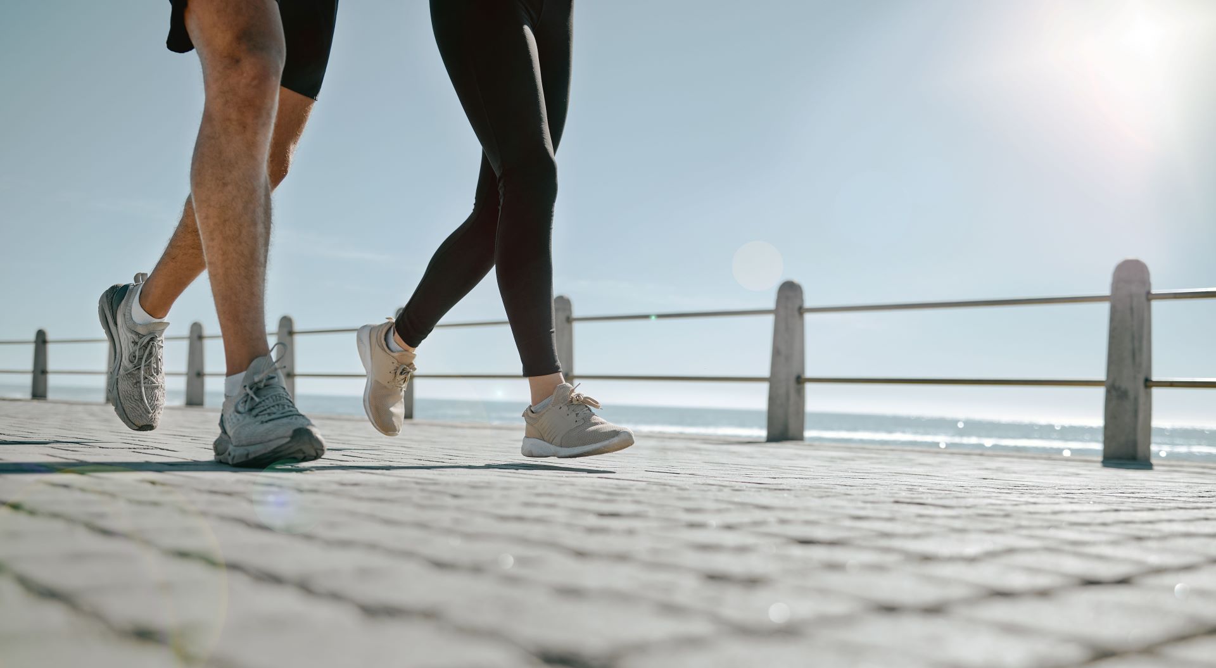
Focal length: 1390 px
What's the distance to the beige sneaker at column 383, row 378 from the camera position?

around 2.75 m

Does the gray sneaker at column 133, row 359 lie beyond 6 m of the camera? Reply YES or NO.

NO

Please tell me the depth of pixel column 275, row 432 as seen from the camera.

around 2.08 m

Depth estimate for pixel column 529, row 163, please.

around 2.57 m

Estimate the real-world distance between the beige sneaker at column 383, row 378 and the gray sneaker at column 133, row 359.

around 0.47 m

Pixel column 300, row 70 is how far from the camera?

around 2.68 m

